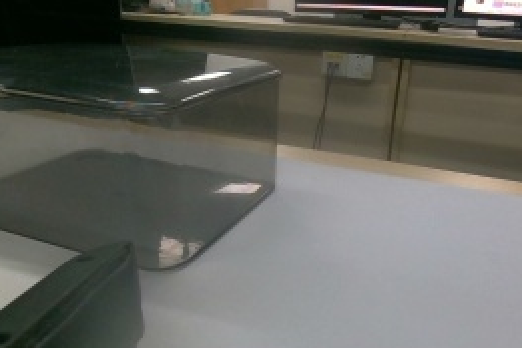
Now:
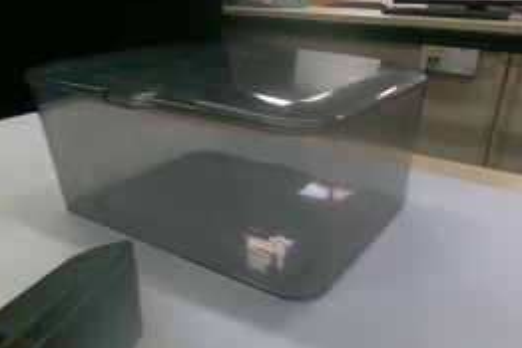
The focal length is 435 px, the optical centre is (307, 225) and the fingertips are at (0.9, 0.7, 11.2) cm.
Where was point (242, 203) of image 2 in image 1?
[113, 193]
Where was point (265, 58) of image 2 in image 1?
[148, 58]
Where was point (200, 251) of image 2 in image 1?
[74, 239]
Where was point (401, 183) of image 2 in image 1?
[269, 169]
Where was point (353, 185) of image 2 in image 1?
[210, 168]
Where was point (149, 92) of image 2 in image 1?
out of view
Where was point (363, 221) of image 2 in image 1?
[227, 201]
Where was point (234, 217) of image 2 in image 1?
[106, 205]
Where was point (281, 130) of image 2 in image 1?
[126, 113]
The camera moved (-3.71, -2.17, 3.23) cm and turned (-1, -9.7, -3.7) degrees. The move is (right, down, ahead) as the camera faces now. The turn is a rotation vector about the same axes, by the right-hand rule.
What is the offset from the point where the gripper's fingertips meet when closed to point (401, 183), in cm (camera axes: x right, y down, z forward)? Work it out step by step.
Match in image 1: (269, 169)
Lens distortion: small
Without the rotation = (269, 169) rotated by (1, 9.7, 3.7) degrees = (347, 161)
Parallax in x = 347 - 401 = -54 px
Pixels from centre = 347 - 307 = 40 px
Depth = (focal length * move right - pixels from centre * move ahead) / parallax = (435 * (-3.71) - 40 * 3.23) / (-54) = (-1613.85 - 129.2) / (-54) = -1743.05 / (-54) = 32.3 cm
Right of the camera = (x - centre x) * depth / focal length = (401 - 307) * 32.3 / 435 = 7.0 cm
Down from the camera = (y - centre y) * depth / focal length = (183 - 225) * 32.3 / 435 = -3.1 cm
From the fingertips = (right, down, depth) - fingertips = (7.0, -3.1, 32.3) - (0.9, 0.7, 11.2) = (6.1, -3.8, 21.1) cm
Between the fingers? no
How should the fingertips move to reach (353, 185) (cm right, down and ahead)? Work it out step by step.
Match in image 1: (210, 168)
Lens distortion: small
Without the rotation = (210, 168) rotated by (1, 9.7, 3.7) degrees = (289, 158)
Parallax in x = 289 - 353 = -64 px
Pixels from centre = 289 - 307 = -18 px
Depth = (focal length * move right - pixels from centre * move ahead) / parallax = (435 * (-3.71) - (-18) * 3.23) / (-64) = (-1613.85 - (-58.14)) / (-64) = -1555.71 / (-64) = 24.3 cm
Right of the camera = (x - centre x) * depth / focal length = (353 - 307) * 24.3 / 435 = 2.6 cm
Down from the camera = (y - centre y) * depth / focal length = (185 - 225) * 24.3 / 435 = -2.2 cm
From the fingertips = (right, down, depth) - fingertips = (2.6, -2.2, 24.3) - (0.9, 0.7, 11.2) = (1.7, -2.9, 13.1) cm
Between the fingers? no
